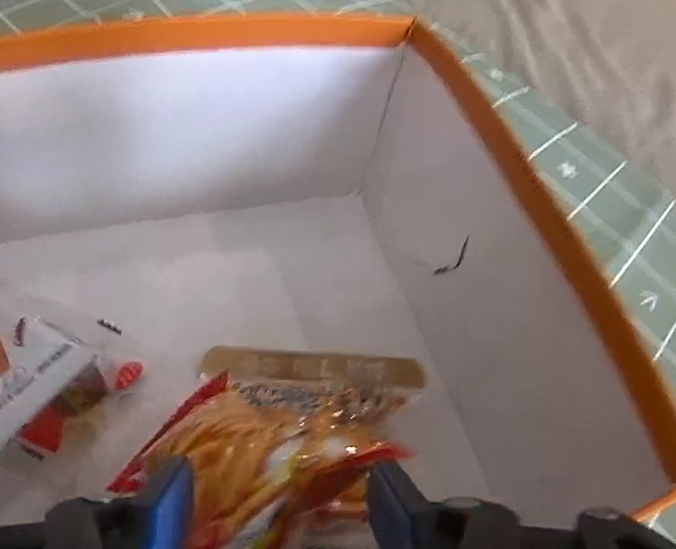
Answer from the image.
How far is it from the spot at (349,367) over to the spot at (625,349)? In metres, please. 0.110m or so.
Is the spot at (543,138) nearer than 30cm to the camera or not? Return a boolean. false
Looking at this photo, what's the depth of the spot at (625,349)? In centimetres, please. Its depth is about 18.0cm.
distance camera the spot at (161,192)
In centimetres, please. 29.0cm from the camera.
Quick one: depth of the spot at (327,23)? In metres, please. The depth is 0.245m.
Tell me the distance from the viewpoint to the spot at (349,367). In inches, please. The depth is 9.9in.
